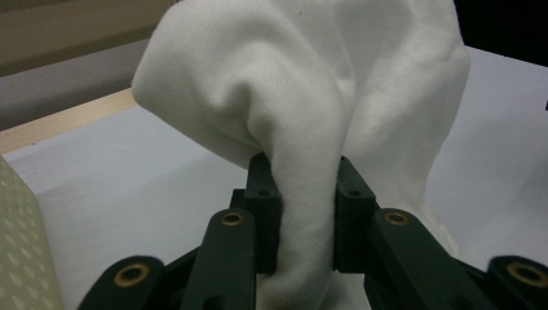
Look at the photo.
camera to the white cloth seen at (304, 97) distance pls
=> 3.2 inches
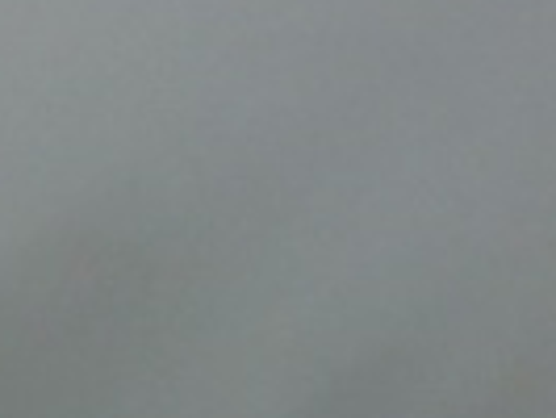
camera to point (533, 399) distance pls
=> 8.1 inches
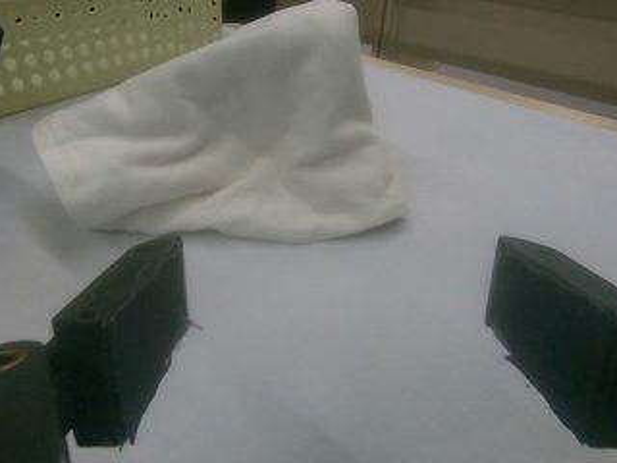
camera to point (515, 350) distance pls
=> 3.5 inches
